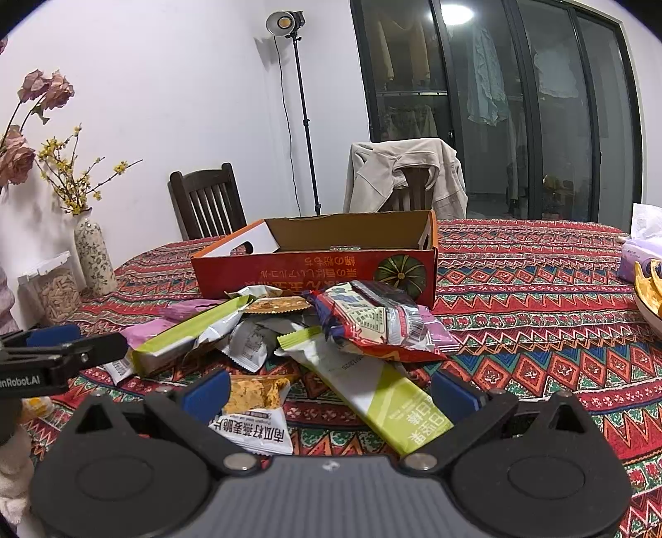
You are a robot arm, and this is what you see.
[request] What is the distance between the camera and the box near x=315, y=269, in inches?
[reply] I'd say 14 inches.
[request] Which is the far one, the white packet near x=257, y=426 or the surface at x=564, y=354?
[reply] The farther one is the surface at x=564, y=354.
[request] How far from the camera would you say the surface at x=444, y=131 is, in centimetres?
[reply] Approximately 183 centimetres.
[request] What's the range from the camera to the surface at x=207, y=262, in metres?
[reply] Depth: 0.40 metres.
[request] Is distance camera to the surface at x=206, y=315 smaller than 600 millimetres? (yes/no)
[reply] yes
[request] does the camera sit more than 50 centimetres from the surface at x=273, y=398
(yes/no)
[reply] no
